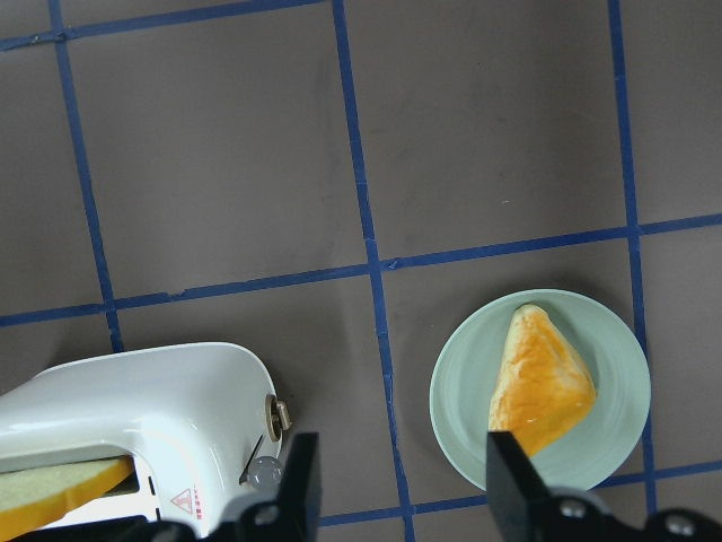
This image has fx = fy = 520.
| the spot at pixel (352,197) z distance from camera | 18.5 in |
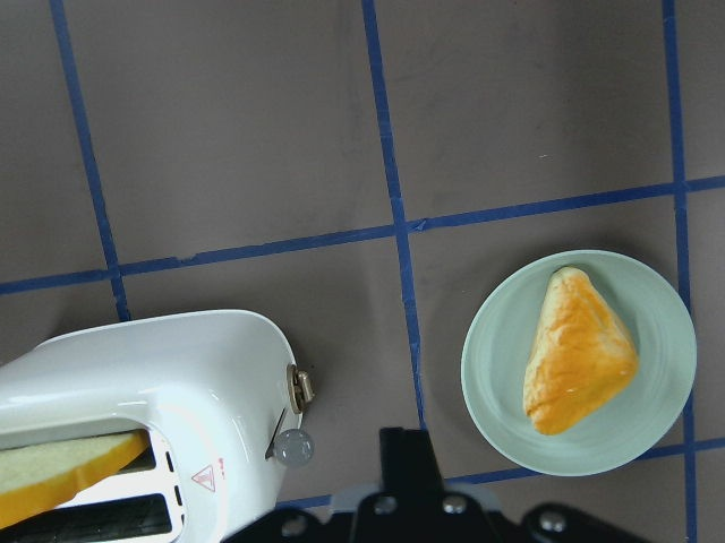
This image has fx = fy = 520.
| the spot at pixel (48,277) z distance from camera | 17.5 in |
